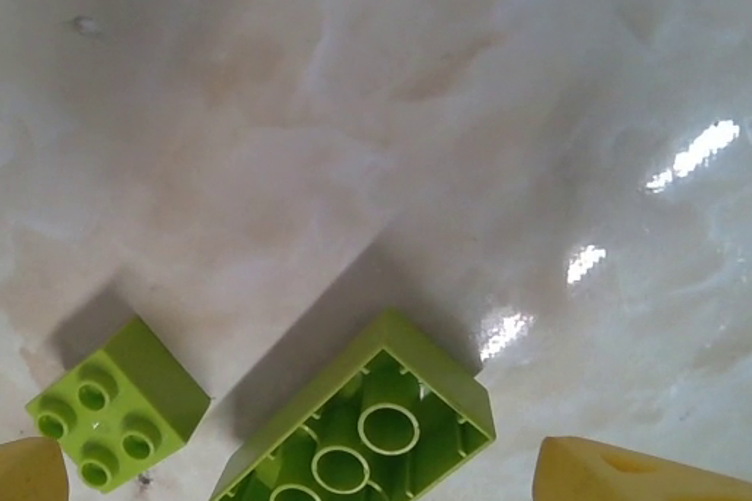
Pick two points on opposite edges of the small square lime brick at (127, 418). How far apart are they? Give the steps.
Actual size: about 3.1 cm
Edges: (80, 360), (160, 459)
Apparent size = sqrt((160 - 80)^2 + (459 - 360)^2) = 127 px
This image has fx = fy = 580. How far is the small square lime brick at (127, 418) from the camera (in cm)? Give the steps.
Distance = focal length * actual size / apparent size = 580 * 3.1 / 127 = 14.2 cm
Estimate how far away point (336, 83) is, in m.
0.124
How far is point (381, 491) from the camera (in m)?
0.133
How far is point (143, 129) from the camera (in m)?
0.136
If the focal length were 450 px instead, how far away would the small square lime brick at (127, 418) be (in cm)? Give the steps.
Distance = focal length * actual size / apparent size = 450 * 3.1 / 127 = 11.0 cm
